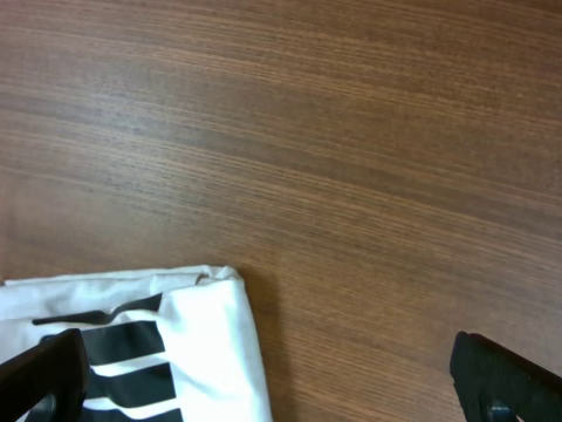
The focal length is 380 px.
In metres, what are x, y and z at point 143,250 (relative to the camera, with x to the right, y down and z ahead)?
(-0.100, 0.029, 0.276)

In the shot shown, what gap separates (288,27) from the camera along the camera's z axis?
0.253 m

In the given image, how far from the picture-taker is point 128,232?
278mm

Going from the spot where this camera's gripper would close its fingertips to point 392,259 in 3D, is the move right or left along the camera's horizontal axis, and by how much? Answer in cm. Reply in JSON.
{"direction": "right", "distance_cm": 7.3}

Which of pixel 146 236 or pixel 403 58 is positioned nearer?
pixel 403 58

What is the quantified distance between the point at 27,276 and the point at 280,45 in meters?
0.259

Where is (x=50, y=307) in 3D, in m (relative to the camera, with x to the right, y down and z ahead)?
(-0.165, 0.069, 0.269)

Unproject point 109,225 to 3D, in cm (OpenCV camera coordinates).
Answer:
(-12.7, 1.1, 28.0)

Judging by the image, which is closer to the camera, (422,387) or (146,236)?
(422,387)

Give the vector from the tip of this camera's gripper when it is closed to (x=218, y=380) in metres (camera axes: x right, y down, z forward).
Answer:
(-0.038, 0.070, 0.140)

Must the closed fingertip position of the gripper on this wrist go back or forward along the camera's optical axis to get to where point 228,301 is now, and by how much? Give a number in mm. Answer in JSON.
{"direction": "forward", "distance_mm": 137}

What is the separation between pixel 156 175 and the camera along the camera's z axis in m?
0.273

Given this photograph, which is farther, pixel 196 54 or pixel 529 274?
pixel 196 54

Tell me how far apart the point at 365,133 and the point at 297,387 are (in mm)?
177

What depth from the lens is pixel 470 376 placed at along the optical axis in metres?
0.088

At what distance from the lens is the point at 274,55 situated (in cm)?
25.5

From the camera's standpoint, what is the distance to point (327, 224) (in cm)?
25.3

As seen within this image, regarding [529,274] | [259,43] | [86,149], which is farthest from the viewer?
[86,149]

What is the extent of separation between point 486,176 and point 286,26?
0.161m

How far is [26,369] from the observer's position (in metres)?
0.071

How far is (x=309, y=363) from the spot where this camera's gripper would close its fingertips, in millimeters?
178

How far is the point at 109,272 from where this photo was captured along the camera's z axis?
28.0 centimetres

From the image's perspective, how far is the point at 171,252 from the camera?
27.2 centimetres

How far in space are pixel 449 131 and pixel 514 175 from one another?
0.047 m

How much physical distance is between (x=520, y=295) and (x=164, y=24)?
0.298 meters

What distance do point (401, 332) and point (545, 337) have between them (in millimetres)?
85

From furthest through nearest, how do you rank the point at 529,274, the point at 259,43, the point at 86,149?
1. the point at 86,149
2. the point at 259,43
3. the point at 529,274
